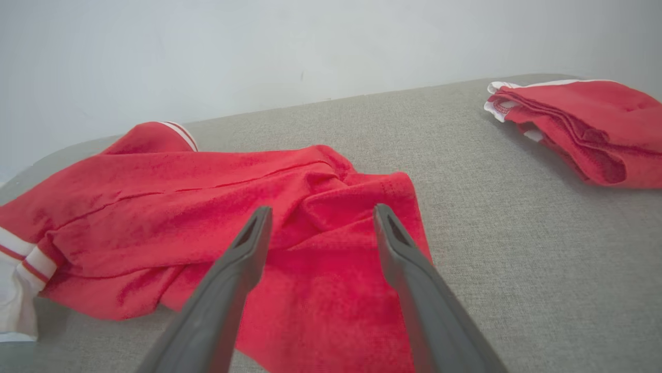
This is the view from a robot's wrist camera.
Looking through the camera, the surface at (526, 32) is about 457 millimeters away.
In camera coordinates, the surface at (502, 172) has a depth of 220 millimeters.
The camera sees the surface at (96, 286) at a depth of 181 millimeters.
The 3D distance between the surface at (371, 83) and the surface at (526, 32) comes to 302 millimeters.
